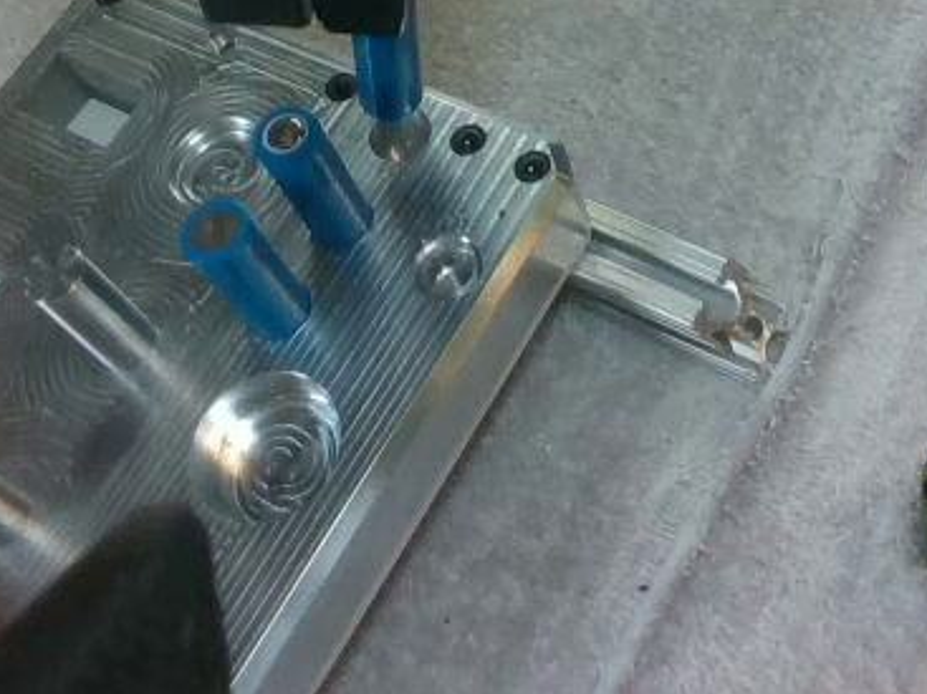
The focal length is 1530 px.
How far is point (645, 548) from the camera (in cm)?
42.2
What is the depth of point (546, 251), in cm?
43.1
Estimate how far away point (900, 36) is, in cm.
49.4
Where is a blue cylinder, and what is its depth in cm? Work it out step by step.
Position in the image: (223, 243)
Endpoints: (220, 292), (271, 247)
Apparent span = √((271 − 220)² + (292 − 247)²) = 68 px
Real span ≈ 1.7 cm
Depth = focal length × real span / apparent span = 1530 × 1.7 / 68 = 38.2 cm
